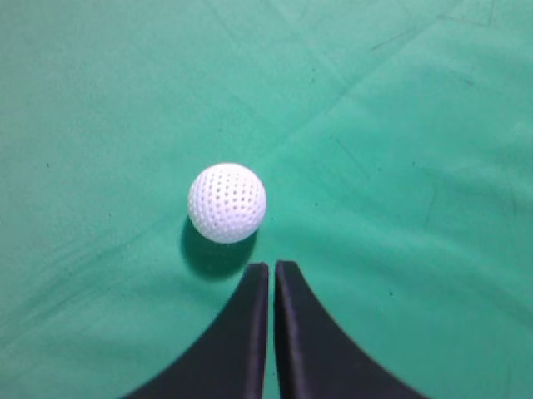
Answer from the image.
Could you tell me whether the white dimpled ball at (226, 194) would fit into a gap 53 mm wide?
Yes
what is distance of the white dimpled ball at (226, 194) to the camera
Estimated at 0.192 m.
